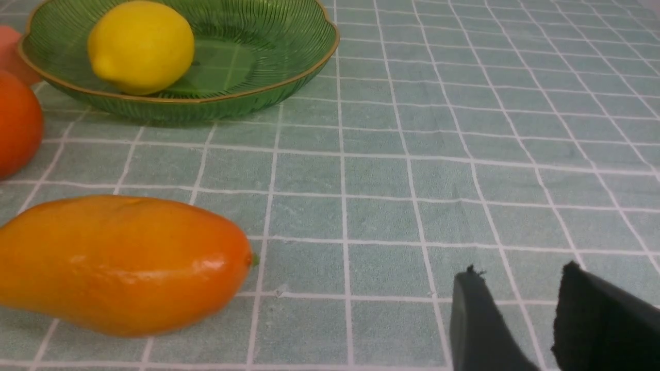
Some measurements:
1. Which is further into the scene, the mango near 118,263 or the plate near 289,57? Tell me briefly.
Looks like the plate.
2. Could you tell me how far apart the spot at pixel 577,134 and the plate near 289,57 really are? (Unit: cm) Round it. Tell me briefly.
roughly 25 cm
3. How far is the spot at pixel 605,86 away from the mango near 118,263? (Unit: cm) Round it. Tell me briefly.
approx 45 cm
4. Would you say the spot at pixel 330,209 lies more than 70 cm from where the camera is? Write 1 for yes and 0 for no.
0
5. Judging from the image, how far is the spot at pixel 302,341 from the spot at pixel 620,265? (Unit: cm) Round it. Answer in a sentence.
My estimate is 20 cm.
6. Straight-line distance, the spot at pixel 330,209 to the spot at pixel 276,170? (Unit: cm) Round it. Tell me briefly.
Best guess: 5 cm.
